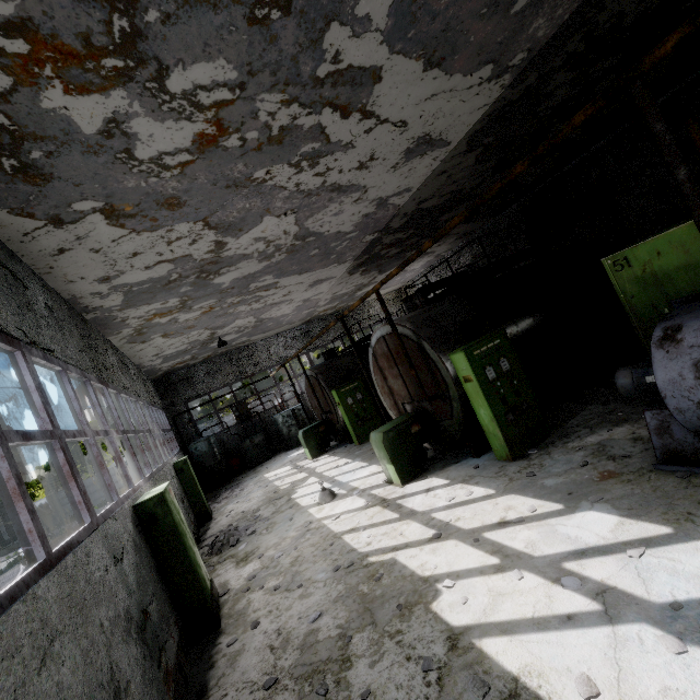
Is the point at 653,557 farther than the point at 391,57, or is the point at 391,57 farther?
the point at 391,57

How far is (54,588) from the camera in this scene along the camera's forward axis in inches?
112

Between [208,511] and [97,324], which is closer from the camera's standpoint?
[97,324]

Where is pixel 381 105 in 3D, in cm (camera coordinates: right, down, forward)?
(53, -414, 593)

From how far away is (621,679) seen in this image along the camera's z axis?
108 inches

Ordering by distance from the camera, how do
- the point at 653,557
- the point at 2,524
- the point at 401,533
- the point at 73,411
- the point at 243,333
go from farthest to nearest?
the point at 2,524 → the point at 243,333 → the point at 401,533 → the point at 73,411 → the point at 653,557

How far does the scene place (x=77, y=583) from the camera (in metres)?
3.21

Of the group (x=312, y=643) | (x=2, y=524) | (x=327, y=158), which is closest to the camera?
(x=312, y=643)

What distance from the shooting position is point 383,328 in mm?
9289

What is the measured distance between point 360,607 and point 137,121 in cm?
696

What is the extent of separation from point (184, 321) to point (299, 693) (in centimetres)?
1099

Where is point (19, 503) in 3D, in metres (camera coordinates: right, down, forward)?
(-2.85, 1.32, 3.01)

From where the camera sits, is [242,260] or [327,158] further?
[242,260]

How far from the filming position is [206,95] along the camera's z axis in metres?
4.34

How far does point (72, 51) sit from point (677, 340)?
23.7 feet

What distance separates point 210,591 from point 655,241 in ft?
31.0

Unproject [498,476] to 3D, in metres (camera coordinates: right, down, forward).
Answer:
(2.85, 2.43, 6.73)

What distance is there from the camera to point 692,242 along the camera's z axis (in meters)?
4.75

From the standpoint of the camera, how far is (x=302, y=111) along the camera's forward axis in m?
5.28

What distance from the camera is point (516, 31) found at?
5.64 meters

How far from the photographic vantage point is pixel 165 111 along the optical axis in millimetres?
4301

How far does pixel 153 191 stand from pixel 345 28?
11.8ft

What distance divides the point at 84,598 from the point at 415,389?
7.21 metres
